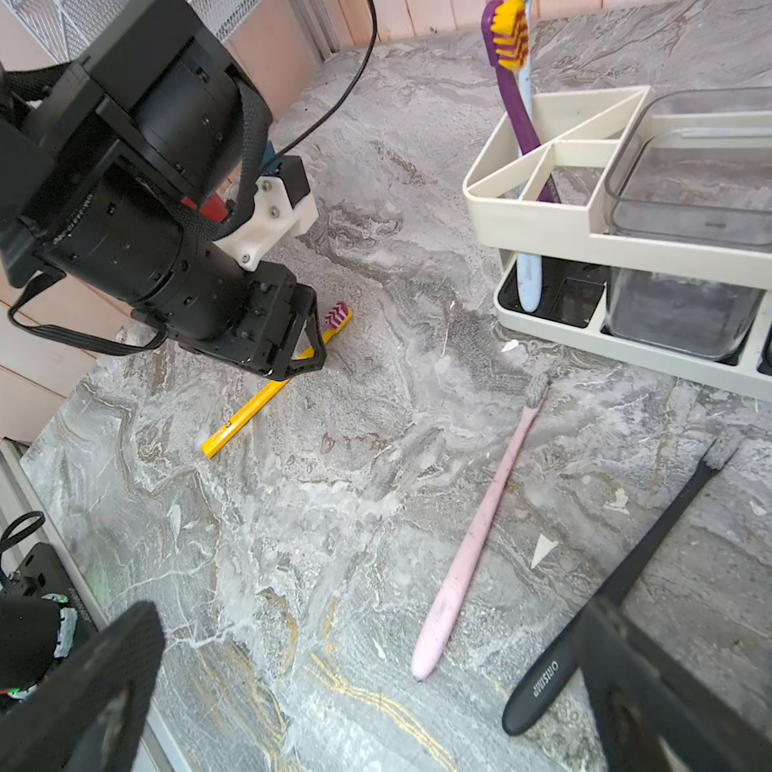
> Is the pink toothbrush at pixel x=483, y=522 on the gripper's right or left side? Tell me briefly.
Right for the pink toothbrush at pixel x=483, y=522.
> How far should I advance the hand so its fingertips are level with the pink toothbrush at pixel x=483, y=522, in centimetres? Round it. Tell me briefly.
Something like 14 centimeters.
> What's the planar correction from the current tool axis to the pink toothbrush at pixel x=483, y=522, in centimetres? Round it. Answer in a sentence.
It's 7 centimeters to the right and 10 centimeters down in the gripper's frame.
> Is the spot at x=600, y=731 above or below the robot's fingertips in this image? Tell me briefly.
The spot at x=600, y=731 appears below the robot's fingertips in the image.
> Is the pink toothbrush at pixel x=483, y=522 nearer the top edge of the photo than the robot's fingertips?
Yes.
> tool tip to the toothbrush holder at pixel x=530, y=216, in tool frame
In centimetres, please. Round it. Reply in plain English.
8 centimeters to the right, 6 centimeters up and 18 centimeters forward in the hand's frame.
